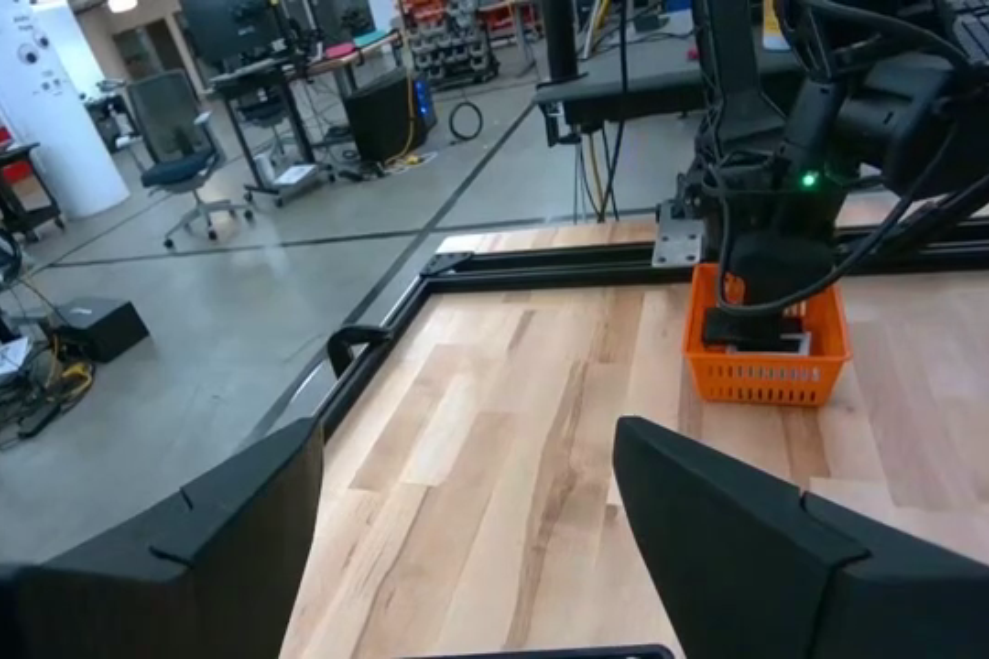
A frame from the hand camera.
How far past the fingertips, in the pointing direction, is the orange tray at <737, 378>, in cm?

The orange tray at <737, 378>: 33.0 cm.

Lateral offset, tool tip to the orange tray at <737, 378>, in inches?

Probably 9.4 in to the right.

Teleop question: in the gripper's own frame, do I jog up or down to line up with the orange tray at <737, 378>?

You'd move down.

